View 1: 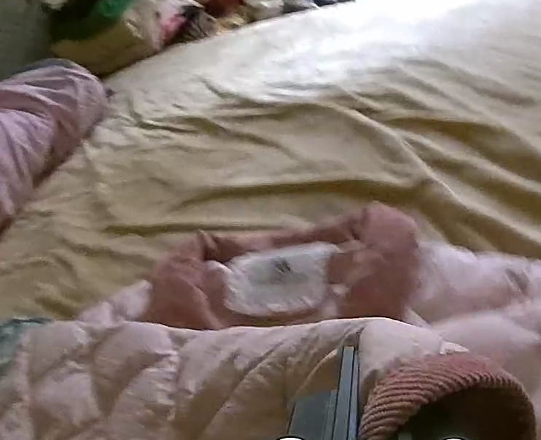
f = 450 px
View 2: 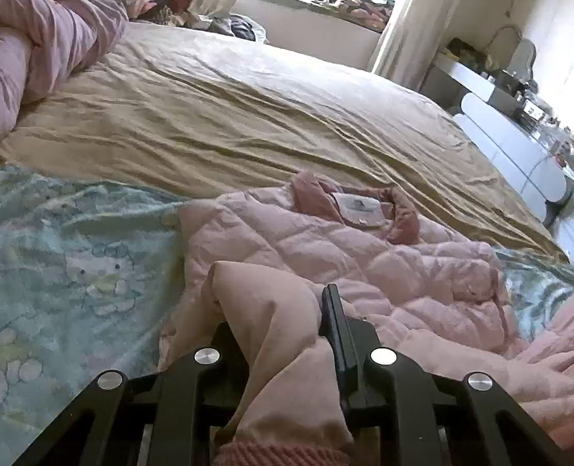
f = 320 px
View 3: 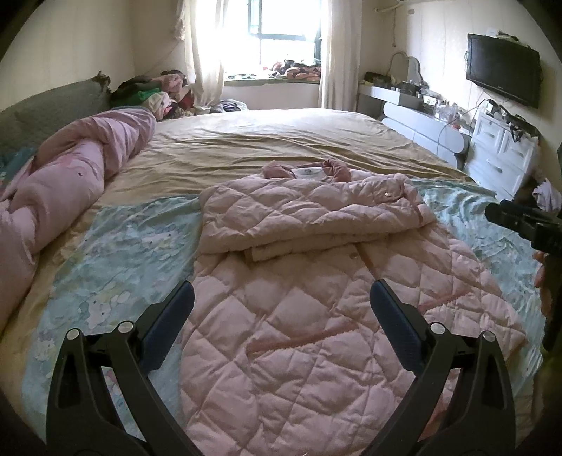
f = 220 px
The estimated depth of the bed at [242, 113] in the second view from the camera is 738 mm.
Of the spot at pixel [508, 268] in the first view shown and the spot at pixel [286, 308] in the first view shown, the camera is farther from the spot at pixel [286, 308] in the first view shown.
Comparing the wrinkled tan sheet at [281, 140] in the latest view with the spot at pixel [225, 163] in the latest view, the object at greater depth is the wrinkled tan sheet at [281, 140] in the latest view.
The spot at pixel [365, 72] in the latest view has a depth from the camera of 2268 mm.
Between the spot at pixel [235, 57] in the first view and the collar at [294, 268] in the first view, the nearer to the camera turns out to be the collar at [294, 268] in the first view.
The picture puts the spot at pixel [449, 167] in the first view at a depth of 447 mm.
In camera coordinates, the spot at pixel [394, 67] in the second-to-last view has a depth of 2372 mm.
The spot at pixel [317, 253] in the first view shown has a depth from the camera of 379 mm.
